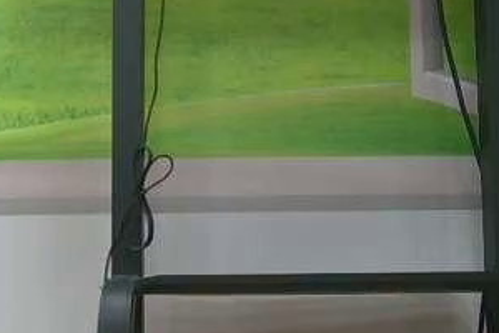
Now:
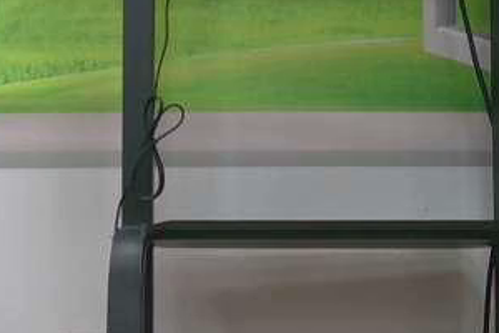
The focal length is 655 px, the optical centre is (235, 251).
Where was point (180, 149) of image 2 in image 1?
[171, 195]
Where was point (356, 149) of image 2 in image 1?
[346, 193]
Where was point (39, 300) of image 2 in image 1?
out of view
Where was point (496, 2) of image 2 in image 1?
[482, 50]
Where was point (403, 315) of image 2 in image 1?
out of view
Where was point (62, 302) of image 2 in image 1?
out of view
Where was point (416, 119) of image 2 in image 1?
[405, 163]
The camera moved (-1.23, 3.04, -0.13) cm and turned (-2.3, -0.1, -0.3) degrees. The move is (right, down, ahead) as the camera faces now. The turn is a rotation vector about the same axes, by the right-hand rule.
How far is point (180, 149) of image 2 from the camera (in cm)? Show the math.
Match in image 1: (171, 195)
Lens distortion: small
Without the rotation = (171, 195) rotated by (2.3, 0.1, 0.3) degrees = (172, 168)
Parallax in y = 168 - 149 = 19 px
Pixels from centre = 168 - 251 = -83 px
Depth = (focal length × move down - pixels from centre × move ahead) / parallax = (655 × 3.04 - (-83) × (-0.13)) / 19 = (1991.2 - 10.79) / 19 = 1980.41 / 19 = 104.2 cm
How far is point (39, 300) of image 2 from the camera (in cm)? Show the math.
Match in image 1: out of view, so can't triangulate
Depth by eye ≈ 101.4 cm
